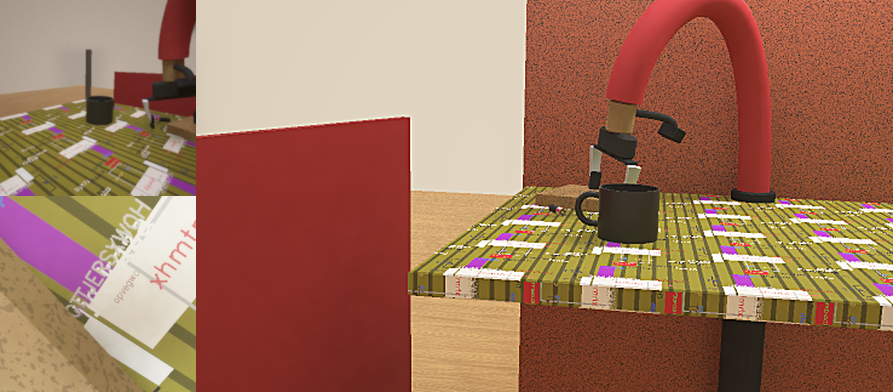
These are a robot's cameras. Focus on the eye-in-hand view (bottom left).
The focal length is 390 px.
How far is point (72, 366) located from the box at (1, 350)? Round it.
About 0.03 m
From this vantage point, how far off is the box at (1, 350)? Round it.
About 0.15 m
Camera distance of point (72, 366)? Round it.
About 0.14 m
